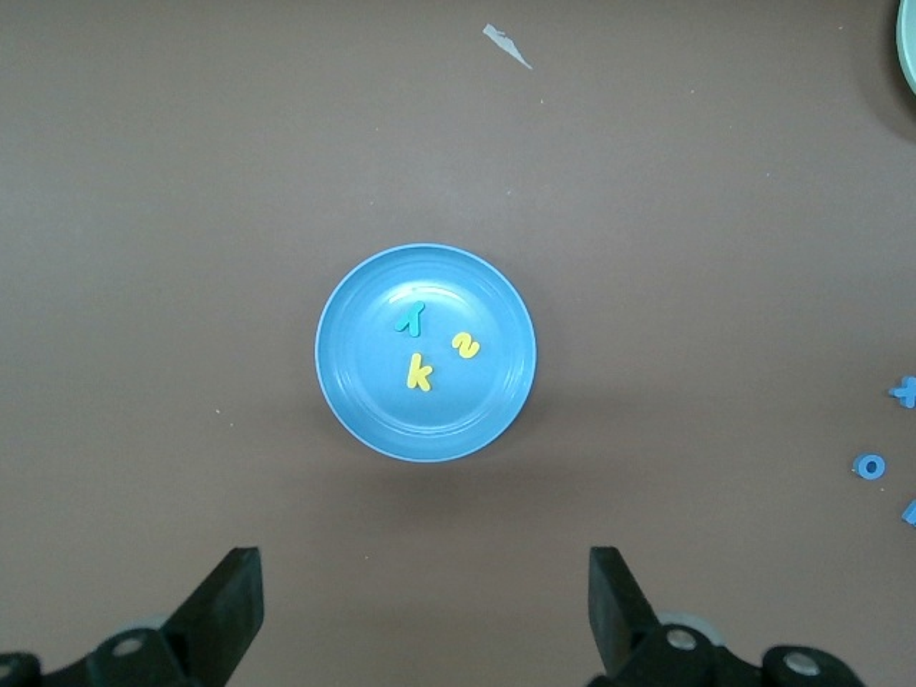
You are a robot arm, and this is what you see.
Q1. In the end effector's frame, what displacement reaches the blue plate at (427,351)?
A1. Go 0.023 m to the left, 0.030 m up and 0.354 m forward.

